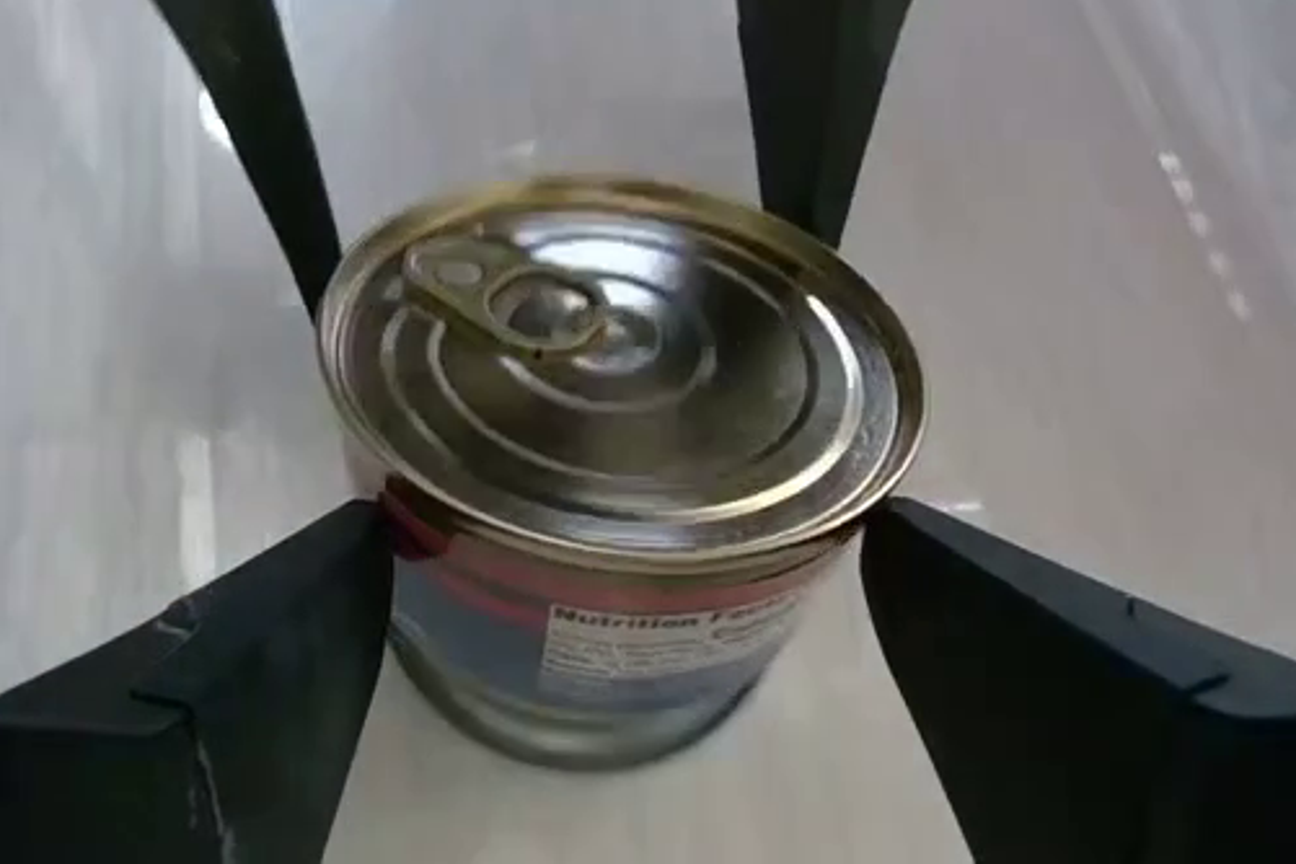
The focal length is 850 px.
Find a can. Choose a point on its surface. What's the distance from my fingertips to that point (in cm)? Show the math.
Where the fingertips would meet: at (652, 543), depth ~ 10.9 cm
Can: at (619, 368), depth ~ 11.2 cm
Forward = object depth - fingertip depth = 11.2 - 10.9 = 0.3 cm
Right of the fingertips ~ -0.4 cm
Down from the fingertips ~ -2.2 cm
Distance = sqrt(forward**2 + right**2 + down**2) = sqrt(0.3**2 + (-0.4)**2 + (-2.2)**2) = 2.3 cm
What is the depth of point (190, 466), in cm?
19.2
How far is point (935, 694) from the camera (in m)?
0.091
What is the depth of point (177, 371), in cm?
19.9
